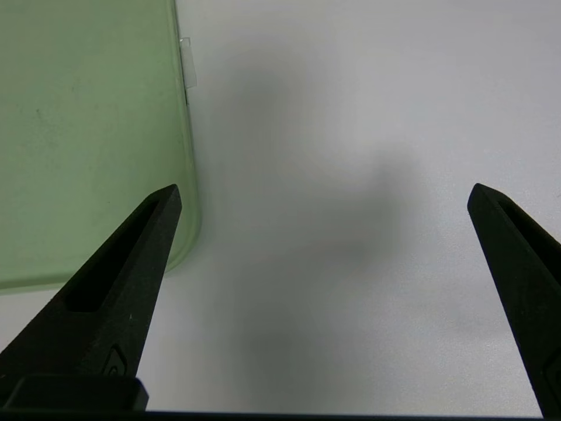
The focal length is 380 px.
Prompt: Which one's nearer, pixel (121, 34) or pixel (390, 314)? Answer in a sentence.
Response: Between pixel (390, 314) and pixel (121, 34), the nearer to the camera turns out to be pixel (390, 314).

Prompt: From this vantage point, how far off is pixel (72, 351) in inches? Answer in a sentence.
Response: Measured from the camera, pixel (72, 351) is 2.5 inches away.

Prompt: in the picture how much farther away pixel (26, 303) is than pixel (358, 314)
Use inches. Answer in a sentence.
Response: The depth gap between pixel (358, 314) and the farther pixel (26, 303) is 2.0 inches.

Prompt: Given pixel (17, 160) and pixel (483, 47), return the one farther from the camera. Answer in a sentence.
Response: As for pixel (17, 160) and pixel (483, 47), the farther away is pixel (17, 160).

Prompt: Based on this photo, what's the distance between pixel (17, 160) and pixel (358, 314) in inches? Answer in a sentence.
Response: In the real scene, pixel (17, 160) and pixel (358, 314) are separated by 9.5 inches, point to point.

